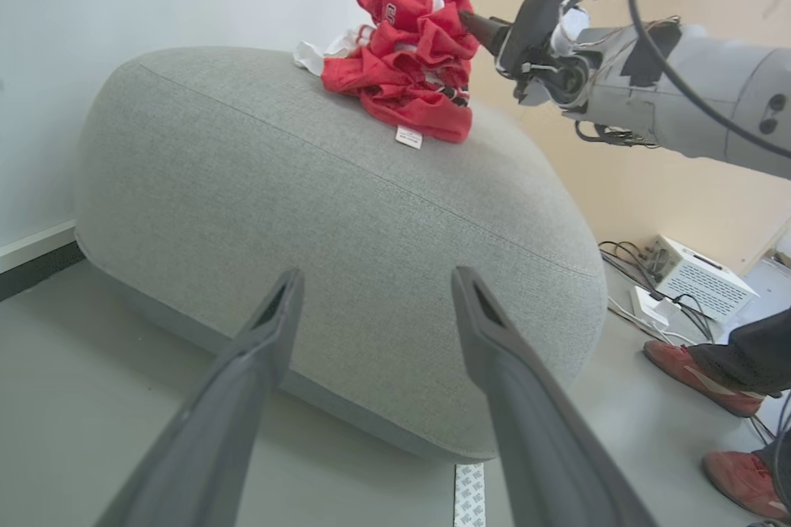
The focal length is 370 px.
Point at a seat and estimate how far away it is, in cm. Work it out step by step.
Position in the image: (342, 208)
Opposite edges: (95, 100), (591, 353)
Apparent span = √((591 - 95)² + (353 - 100)²) = 557 px
Real span ≈ 51.3 cm
Depth = focal length · real span / apparent span = 370 · 51.3 / 557 = 34.1 cm
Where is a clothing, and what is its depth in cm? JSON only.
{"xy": [411, 62], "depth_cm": 35.8}
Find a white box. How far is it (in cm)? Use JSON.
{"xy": [701, 271], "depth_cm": 119.8}
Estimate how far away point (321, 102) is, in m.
0.358
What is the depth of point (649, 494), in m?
0.547
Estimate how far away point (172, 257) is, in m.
0.352
